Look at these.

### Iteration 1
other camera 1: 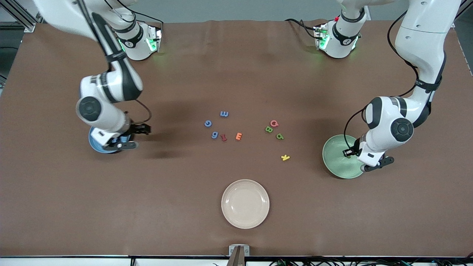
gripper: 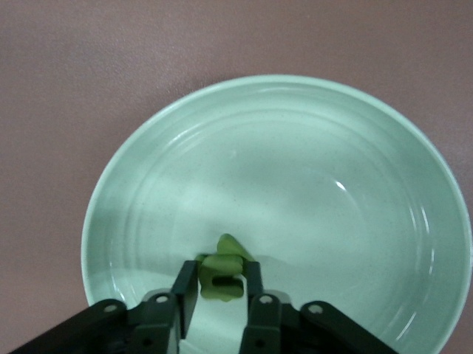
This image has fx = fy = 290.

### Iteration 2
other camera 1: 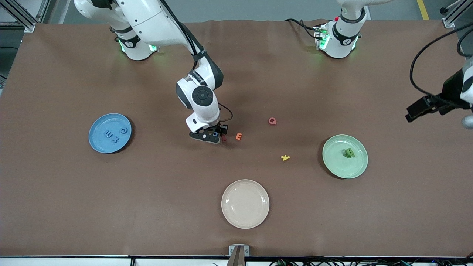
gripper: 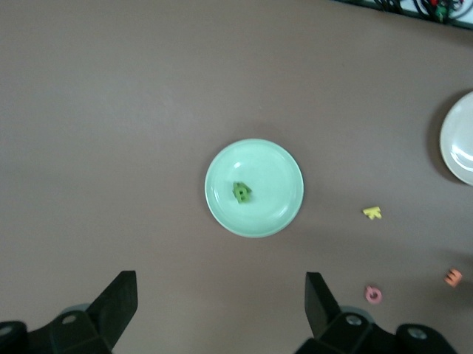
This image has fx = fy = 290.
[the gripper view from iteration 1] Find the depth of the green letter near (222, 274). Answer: 15.2cm.
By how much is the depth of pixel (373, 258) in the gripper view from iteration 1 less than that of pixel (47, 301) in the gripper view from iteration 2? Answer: 47.5cm.
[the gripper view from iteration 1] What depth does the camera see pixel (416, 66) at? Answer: 15.1cm.
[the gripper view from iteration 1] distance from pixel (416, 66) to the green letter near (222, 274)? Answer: 15.1cm.
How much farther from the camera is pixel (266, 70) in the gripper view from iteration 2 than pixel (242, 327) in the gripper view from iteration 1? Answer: 40.6cm.
